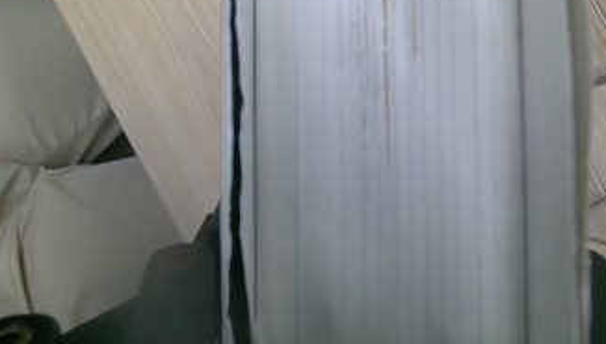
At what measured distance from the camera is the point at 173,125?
287 mm

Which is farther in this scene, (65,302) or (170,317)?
(65,302)

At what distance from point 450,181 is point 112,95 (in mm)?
284

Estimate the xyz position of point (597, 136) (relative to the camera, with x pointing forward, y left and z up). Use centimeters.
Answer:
(25.9, -19.5, 2.3)

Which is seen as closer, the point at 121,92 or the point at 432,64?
the point at 432,64

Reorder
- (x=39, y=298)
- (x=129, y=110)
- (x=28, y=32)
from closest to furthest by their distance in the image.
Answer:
1. (x=129, y=110)
2. (x=39, y=298)
3. (x=28, y=32)

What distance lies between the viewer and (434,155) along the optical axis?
0.063 meters

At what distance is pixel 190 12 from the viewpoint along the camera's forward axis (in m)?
0.287

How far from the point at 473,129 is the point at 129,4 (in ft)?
0.975

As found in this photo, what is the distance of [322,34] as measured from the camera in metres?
0.064

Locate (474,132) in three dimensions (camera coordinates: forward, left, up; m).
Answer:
(0.062, -0.027, 0.006)

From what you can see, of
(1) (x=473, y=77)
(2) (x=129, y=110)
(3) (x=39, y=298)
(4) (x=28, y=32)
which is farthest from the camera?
(4) (x=28, y=32)

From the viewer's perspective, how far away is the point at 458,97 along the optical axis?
2.45 inches

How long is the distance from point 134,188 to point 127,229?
0.139 ft

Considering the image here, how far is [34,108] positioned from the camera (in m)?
0.401

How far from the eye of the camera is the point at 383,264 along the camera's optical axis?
2.51 inches

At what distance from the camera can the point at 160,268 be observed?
0.073 metres

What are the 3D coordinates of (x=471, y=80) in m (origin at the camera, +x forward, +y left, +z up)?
(0.062, -0.026, 0.014)

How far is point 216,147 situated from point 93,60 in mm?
111

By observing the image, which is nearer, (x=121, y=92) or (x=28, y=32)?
(x=121, y=92)

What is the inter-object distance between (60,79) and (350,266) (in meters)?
0.435

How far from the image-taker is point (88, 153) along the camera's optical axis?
0.463 m

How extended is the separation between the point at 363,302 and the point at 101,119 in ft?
1.459
